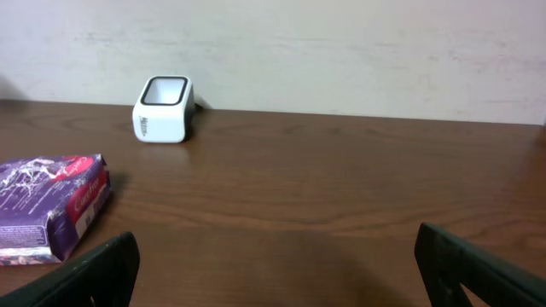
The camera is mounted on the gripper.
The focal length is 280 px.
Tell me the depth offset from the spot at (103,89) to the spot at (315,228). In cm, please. -29.3
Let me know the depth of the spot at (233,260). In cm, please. 28.3
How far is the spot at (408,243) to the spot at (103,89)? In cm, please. 65.8
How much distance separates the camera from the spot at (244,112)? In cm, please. 61.1
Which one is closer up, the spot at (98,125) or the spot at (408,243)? spot at (408,243)
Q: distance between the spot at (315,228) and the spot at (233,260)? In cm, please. 10.1
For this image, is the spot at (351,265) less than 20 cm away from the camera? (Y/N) N
